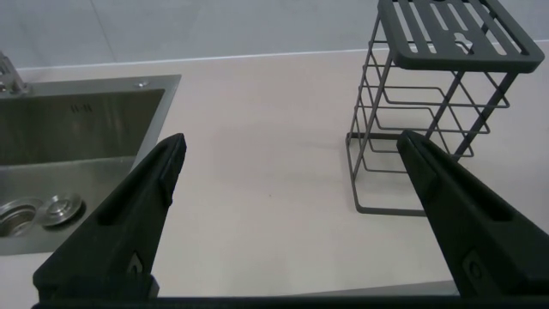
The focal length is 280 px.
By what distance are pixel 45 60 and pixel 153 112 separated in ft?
1.06

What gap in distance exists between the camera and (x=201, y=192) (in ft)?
1.23

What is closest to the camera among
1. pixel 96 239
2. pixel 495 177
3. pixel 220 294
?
pixel 96 239

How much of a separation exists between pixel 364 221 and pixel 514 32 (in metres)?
0.23

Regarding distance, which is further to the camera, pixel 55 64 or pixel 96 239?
pixel 55 64

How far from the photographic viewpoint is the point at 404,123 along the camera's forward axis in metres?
0.48

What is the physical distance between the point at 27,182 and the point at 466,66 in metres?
0.82

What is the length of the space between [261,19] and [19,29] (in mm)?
535

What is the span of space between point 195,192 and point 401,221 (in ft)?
0.87

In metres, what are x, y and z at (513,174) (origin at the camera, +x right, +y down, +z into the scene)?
(0.335, 0.022, 0.387)

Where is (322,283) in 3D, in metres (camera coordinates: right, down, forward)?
(0.051, 0.127, 0.285)

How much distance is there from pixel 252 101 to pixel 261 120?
6.4cm

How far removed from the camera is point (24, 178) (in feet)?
2.06

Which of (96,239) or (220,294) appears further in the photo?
(220,294)

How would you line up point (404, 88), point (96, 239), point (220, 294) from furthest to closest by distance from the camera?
point (404, 88) > point (220, 294) > point (96, 239)

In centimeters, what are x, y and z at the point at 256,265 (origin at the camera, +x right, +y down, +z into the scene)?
(-1.8, 11.5, 30.1)

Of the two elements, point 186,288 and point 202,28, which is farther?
point 202,28

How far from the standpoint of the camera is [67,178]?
0.62 metres

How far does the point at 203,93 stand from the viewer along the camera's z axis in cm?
56.4

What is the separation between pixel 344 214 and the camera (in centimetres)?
34.5

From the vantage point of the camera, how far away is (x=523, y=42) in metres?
0.23

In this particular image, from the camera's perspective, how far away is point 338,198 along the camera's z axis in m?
0.36

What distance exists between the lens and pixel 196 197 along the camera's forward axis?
369mm
